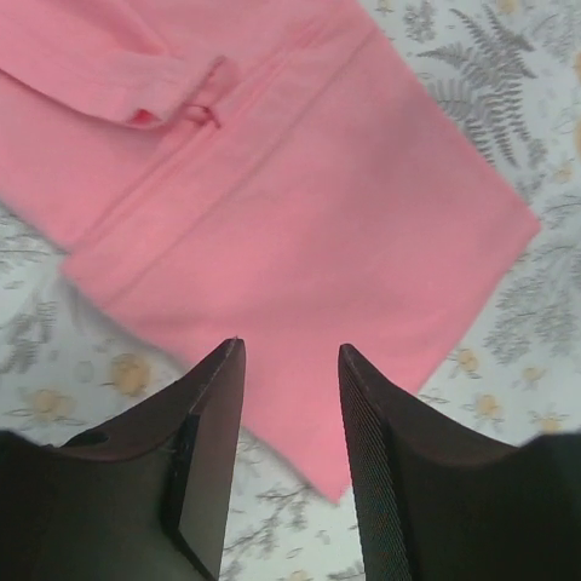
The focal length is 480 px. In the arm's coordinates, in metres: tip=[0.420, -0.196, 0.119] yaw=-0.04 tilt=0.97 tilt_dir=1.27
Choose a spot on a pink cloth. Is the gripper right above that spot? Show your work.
Pink cloth: pixel (241, 168)
Where the gripper would land: (217, 337)
Error right in the picture ≈ 0.006 m
Error up in the picture ≈ 0.083 m
Picture right, in the arm's axes = (cos(yaw), sin(yaw)) = (cos(-0.04), sin(-0.04)) = (0.999, -0.040)
Picture up, in the arm's axes = (-sin(yaw), cos(yaw)) = (0.040, 0.999)
Move = error right × picture right + error up × picture up = 0.006 × (0.999, -0.040) + 0.083 × (0.040, 0.999) = (0.009, 0.083) m
New position = tip + move = (0.420, -0.196) + (0.009, 0.083) = (0.429, -0.113) m
Distance to move = √(0.009² + 0.083²) = 0.083 m
Lined up (within 0.02 m)? 0.083 ≥ 0.02, so no
